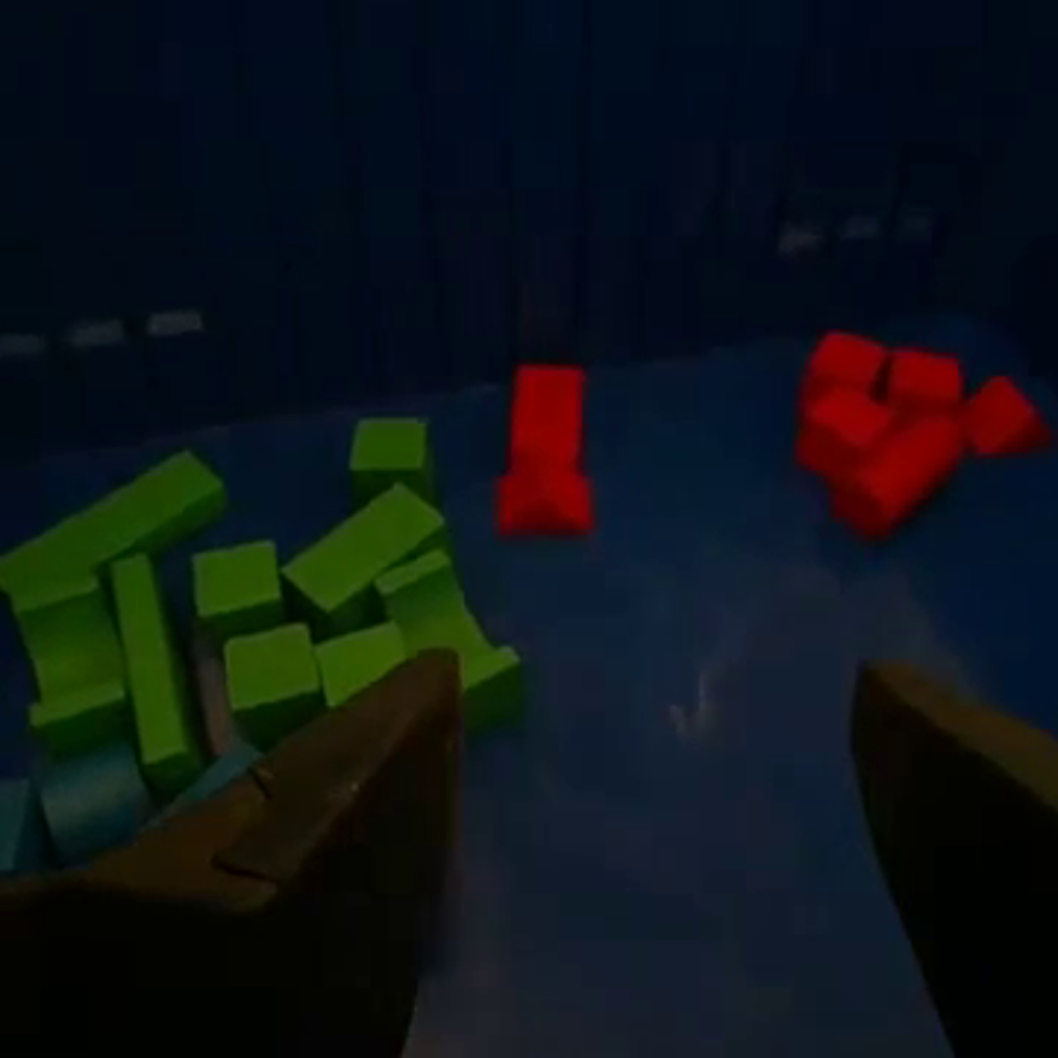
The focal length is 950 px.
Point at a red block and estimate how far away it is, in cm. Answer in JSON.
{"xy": [1006, 427], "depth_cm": 43.5}
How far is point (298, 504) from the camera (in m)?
0.415
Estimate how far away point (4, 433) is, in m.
0.418
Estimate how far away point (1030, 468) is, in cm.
43.3
